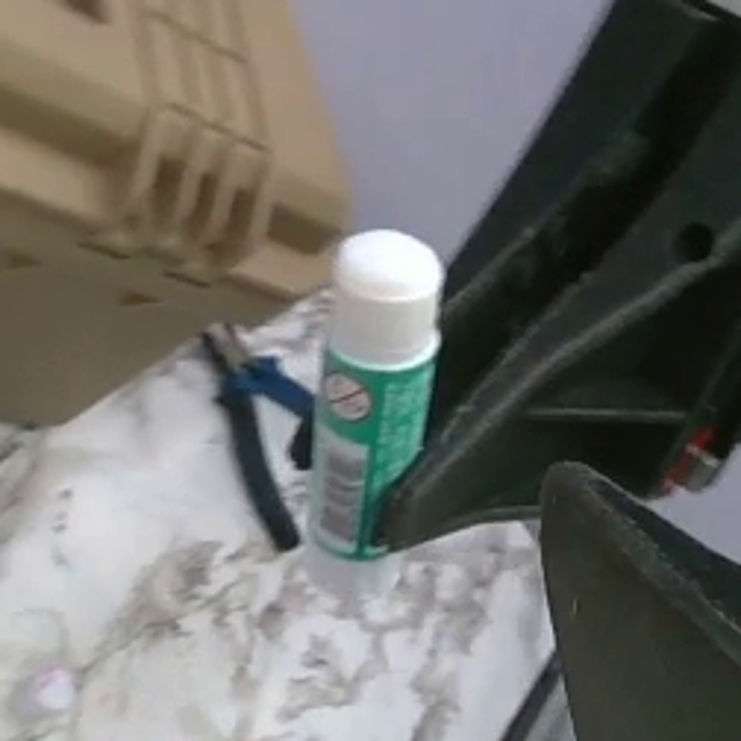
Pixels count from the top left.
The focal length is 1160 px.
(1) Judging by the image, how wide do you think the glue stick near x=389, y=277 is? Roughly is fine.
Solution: roughly 2 cm
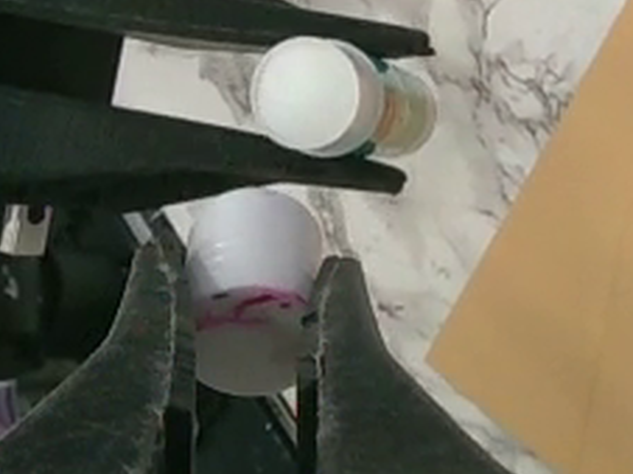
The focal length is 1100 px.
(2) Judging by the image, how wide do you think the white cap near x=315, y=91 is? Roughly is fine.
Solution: roughly 2 cm
